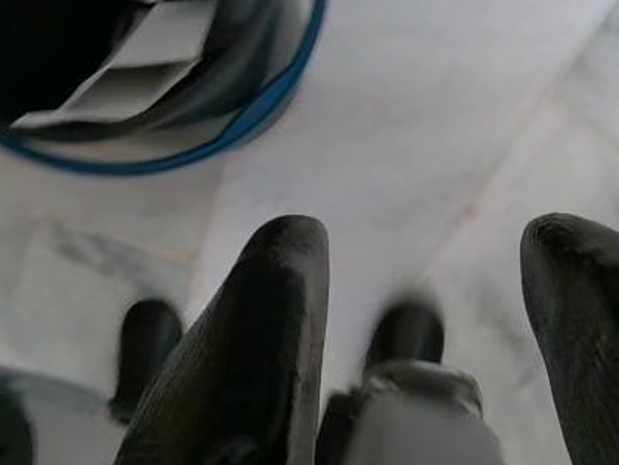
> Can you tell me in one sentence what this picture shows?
Black gripper fingers are held over a pale, marble-like floor, with part of a blue-rimmed container holding something whitish at the top left.
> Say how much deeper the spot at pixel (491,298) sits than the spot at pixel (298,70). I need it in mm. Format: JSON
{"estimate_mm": 190}
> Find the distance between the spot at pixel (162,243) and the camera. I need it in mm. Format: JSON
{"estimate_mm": 689}
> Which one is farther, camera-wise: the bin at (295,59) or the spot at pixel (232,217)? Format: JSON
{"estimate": "spot at pixel (232,217)"}
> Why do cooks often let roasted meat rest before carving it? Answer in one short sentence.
Resting helps the meat keep more of its juices when it is cut.
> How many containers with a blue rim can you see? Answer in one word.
One
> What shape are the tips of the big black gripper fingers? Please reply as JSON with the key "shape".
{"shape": "rounded"}
